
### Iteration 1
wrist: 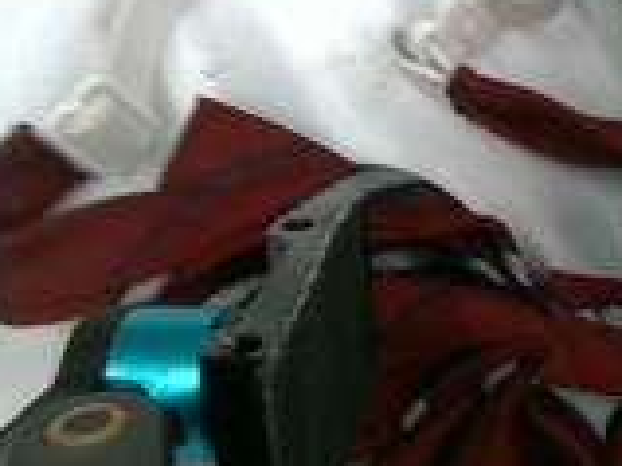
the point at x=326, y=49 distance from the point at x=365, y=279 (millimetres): 54

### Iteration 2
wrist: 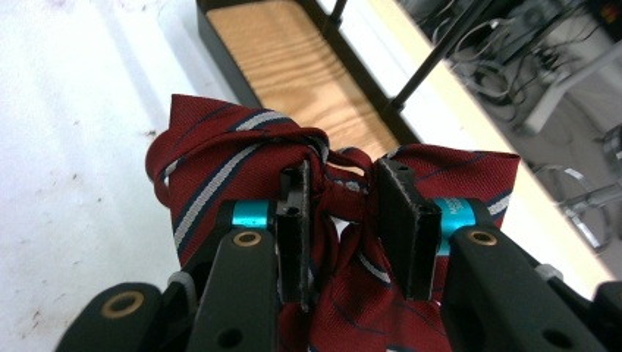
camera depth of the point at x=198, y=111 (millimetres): 106
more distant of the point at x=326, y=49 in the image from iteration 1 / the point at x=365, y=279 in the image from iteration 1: point at x=326, y=49 in the image from iteration 1
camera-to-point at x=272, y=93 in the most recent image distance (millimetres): 240
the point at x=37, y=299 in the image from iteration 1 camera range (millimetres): 118
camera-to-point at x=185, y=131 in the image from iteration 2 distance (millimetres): 104
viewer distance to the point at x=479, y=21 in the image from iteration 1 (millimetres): 126
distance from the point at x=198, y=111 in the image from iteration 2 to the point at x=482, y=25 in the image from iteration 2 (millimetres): 1529
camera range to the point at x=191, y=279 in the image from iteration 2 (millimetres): 64
